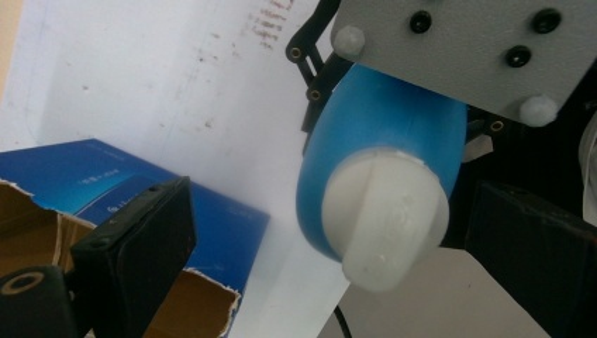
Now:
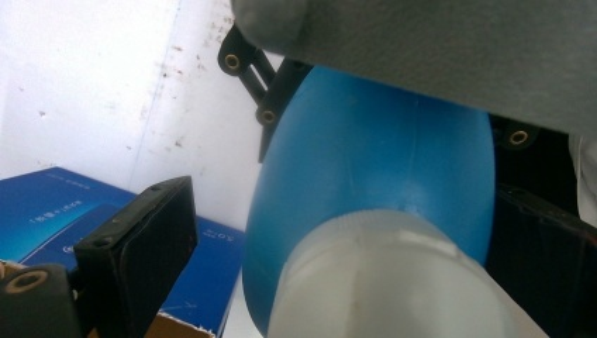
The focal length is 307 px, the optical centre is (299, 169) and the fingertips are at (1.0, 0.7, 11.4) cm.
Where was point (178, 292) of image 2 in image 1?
[207, 255]
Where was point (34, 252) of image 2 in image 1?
[85, 208]
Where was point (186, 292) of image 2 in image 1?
[214, 256]
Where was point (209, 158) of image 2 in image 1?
[234, 140]
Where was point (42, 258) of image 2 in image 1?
[92, 213]
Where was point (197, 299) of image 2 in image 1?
[224, 263]
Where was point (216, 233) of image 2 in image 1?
[237, 210]
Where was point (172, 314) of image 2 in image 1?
[204, 273]
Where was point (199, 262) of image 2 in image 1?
[223, 233]
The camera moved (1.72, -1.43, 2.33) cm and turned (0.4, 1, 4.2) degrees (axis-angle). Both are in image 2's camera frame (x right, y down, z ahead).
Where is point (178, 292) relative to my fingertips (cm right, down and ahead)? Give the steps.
In image 1: (207, 255)
Lens distortion: small
Corrected for the turn = (207, 255) rotated by (-0.4, -1, -4.2) degrees = (208, 265)
Disparity in x = 208 − 178 = 30 px
Pixels from centre = 208 − 299 = -91 px
Depth = (focal length × move right − pixels from centre × move ahead) ÷ disparity = (307 × 1.72 − (-91) × 2.33) ÷ 30 = (528.04 − (-212.03)) ÷ 30 = 740.07 ÷ 30 = 24.7 cm
Right of the camera = (x − centre x) × depth ÷ focal length = (178 − 299) × 24.7 ÷ 307 = -9.7 cm
Down from the camera = (y − centre y) × depth ÷ focal length = (292 − 169) × 24.7 ÷ 307 = 9.9 cm
From the fingertips = (right, down, depth) − fingertips = (-9.7, 9.9, 24.7) − (1.0, 0.7, 11.4) = (-10.7, 9.2, 13.3) cm
Would closing now pinch that exact spot? no
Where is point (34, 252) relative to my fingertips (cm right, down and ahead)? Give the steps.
In image 1: (85, 208)
Lens distortion: small
Corrected for the turn = (85, 208) rotated by (-0.4, -1, -4.2) degrees = (80, 227)
Disparity in x = 80 − 34 = 46 px
Pixels from centre = 80 − 299 = -219 px
Depth = (focal length × move right − pixels from centre × move ahead) ÷ disparity = (307 × 1.72 − (-219) × 2.33) ÷ 46 = (528.04 − (-510.27)) ÷ 46 = 1038.31 ÷ 46 = 22.6 cm
Right of the camera ≈ -19.7 cm
Down from the camera ≈ 6.2 cm
From the fingertips = (right, down, depth) − fingertips = (-19.7, 6.2, 22.6) − (1.0, 0.7, 11.4) = (-20.7, 5.5, 11.2) cm
Would closing now pinch that exact spot? no
